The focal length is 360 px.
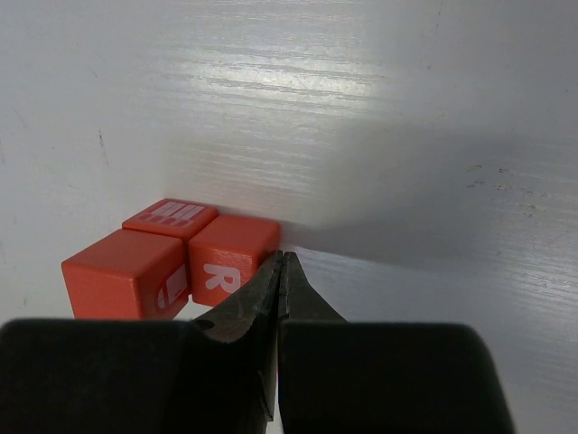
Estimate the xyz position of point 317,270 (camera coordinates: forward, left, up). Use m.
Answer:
(0.160, -0.009, -0.025)

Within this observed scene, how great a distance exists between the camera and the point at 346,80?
0.128 metres

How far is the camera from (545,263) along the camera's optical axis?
0.134 m

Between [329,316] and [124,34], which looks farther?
[124,34]

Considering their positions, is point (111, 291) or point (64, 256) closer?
point (111, 291)

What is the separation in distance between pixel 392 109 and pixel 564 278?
9.3cm

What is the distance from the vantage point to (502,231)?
134 millimetres

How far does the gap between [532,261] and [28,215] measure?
0.808ft

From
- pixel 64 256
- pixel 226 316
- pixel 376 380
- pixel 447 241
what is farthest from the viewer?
pixel 64 256

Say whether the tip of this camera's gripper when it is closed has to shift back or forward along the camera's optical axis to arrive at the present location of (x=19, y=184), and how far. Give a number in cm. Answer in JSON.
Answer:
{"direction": "forward", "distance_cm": 3.7}

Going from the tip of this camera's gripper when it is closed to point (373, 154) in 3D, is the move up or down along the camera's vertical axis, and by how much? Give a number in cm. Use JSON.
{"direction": "up", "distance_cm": 4.2}

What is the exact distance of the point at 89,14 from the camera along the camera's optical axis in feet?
0.468

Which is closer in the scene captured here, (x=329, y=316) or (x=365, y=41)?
(x=329, y=316)

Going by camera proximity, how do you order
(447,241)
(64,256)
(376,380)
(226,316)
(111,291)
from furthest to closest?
(64,256)
(447,241)
(111,291)
(226,316)
(376,380)

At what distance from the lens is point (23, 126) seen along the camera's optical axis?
171 millimetres

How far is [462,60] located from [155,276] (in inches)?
4.97

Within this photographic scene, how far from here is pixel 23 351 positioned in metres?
0.032

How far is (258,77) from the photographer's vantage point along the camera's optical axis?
13.5cm

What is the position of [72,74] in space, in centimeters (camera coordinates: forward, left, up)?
(15.4, 9.9, 6.2)

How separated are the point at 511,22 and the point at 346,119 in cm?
6.0

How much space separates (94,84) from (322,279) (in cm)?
13.3

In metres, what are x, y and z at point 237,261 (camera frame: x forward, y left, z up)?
(0.132, 0.022, -0.018)

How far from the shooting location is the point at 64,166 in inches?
6.86

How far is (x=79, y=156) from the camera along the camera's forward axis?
170 mm

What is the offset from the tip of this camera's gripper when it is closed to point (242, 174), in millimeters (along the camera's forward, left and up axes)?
(3, 17, 36)

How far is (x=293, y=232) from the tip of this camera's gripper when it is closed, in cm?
1.4

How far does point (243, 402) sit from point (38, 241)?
0.636ft
